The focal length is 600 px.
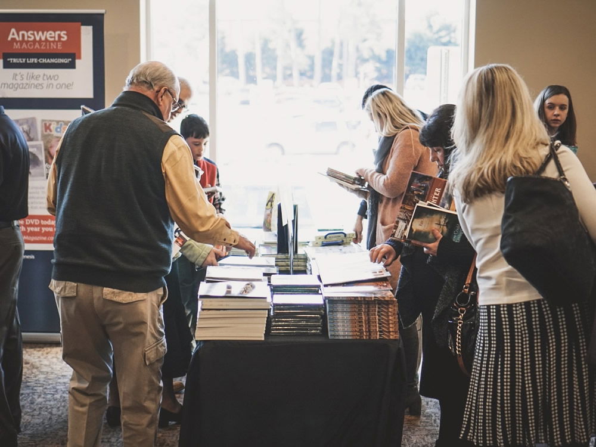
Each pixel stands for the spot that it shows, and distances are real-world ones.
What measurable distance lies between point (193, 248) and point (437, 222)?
1.07 meters

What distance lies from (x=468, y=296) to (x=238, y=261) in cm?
108

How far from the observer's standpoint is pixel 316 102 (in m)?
4.22

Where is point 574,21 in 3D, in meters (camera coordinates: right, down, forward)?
(1.81, -1.32, 3.95)

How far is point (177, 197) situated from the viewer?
1982mm

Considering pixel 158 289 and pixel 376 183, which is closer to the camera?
pixel 158 289

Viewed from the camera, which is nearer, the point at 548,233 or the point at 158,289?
the point at 548,233

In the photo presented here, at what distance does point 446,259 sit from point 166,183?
3.08 feet

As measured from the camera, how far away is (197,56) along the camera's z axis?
13.7ft

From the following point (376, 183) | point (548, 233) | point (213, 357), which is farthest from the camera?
point (376, 183)

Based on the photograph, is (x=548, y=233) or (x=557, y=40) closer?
(x=548, y=233)

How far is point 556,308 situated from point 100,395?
151 cm

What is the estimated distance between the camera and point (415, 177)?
222cm

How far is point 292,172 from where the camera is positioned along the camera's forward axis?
424 cm

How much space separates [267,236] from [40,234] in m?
1.65

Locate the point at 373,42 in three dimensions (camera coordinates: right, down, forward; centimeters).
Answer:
(52, -126, 418)

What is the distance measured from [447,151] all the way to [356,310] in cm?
65

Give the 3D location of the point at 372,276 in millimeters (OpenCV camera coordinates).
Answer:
(272, 192, 2195)

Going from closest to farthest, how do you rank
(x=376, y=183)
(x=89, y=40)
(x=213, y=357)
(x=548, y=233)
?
(x=548, y=233) < (x=213, y=357) < (x=376, y=183) < (x=89, y=40)

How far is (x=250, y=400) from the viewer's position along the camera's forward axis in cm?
196

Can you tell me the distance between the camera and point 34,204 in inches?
147

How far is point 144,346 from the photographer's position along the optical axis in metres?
2.02

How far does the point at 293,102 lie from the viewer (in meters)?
4.22
